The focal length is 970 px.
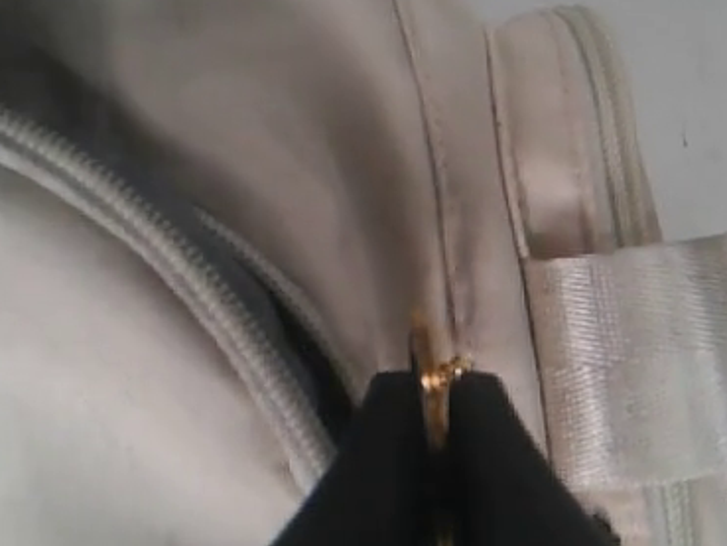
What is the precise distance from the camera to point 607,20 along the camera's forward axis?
11.71 inches

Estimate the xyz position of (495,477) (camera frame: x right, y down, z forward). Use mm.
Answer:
(12, 19, 91)

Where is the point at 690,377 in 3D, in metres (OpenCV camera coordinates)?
(0.054, 0.017, 0.160)

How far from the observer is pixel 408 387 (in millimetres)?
112

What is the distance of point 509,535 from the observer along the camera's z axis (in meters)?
0.082

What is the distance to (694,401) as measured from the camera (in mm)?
159

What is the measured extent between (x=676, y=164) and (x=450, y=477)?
21.7 cm

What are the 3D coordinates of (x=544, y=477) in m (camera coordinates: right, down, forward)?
(0.017, 0.019, 0.092)

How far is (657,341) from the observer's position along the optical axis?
15.9 cm

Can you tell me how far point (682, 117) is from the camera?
0.954ft

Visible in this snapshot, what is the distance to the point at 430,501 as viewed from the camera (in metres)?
0.102

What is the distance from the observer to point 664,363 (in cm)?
15.9

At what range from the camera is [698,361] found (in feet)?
0.525
